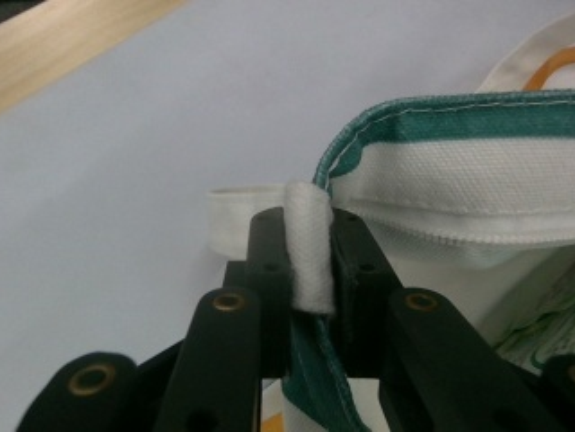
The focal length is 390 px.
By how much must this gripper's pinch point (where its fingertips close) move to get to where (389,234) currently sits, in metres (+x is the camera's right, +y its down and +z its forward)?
(0.032, -0.001, 0.024)

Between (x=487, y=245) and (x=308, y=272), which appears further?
(x=487, y=245)

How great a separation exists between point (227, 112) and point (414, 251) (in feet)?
0.495

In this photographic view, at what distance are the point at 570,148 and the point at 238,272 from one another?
0.296 feet

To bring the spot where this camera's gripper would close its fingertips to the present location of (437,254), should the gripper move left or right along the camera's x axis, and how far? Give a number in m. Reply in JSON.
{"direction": "right", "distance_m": 0.046}

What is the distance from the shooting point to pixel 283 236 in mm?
96

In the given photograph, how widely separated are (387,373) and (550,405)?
2.7 centimetres

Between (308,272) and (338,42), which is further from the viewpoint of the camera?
(338,42)

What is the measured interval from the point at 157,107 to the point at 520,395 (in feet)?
0.755

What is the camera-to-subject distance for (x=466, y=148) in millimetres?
107

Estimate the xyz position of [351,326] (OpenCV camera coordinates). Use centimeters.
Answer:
(1.3, 2.2, 7.8)

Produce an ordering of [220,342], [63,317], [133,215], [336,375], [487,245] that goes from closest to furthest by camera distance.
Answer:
1. [220,342]
2. [336,375]
3. [487,245]
4. [63,317]
5. [133,215]

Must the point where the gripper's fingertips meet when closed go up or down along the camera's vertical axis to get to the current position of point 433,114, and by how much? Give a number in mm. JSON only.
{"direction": "up", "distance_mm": 35}

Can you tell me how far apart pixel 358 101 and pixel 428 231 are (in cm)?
15.8

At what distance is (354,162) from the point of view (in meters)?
0.119

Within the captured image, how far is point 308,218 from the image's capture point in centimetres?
9.4

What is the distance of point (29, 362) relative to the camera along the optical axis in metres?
0.177

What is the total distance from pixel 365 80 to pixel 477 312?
15.9cm

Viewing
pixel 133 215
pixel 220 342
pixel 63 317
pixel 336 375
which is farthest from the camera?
pixel 133 215

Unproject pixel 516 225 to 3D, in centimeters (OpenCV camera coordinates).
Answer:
(6.1, 0.3, 10.7)

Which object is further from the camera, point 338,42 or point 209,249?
point 338,42

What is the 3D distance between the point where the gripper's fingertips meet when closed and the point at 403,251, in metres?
0.048

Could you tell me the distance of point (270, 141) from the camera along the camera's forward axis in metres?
0.238

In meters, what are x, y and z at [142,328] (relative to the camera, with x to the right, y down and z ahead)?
(-0.072, 0.056, 0.191)

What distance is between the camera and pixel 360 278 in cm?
7.7

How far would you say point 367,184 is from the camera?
127mm

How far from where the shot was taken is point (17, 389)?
0.567 feet
